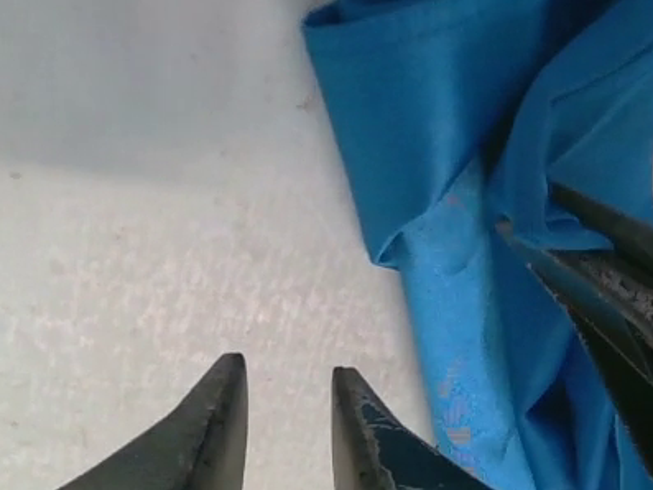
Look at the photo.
- the surface at 78,311 camera depth: 7.2 in
- the surface at 461,232 range from camera: 7.2 in
- the surface at 180,201 depth estimate: 7.1 in
- camera range to the surface at 606,321: 6.2 in
- straight-line distance the surface at 606,321 to the surface at 530,367: 2.3 in
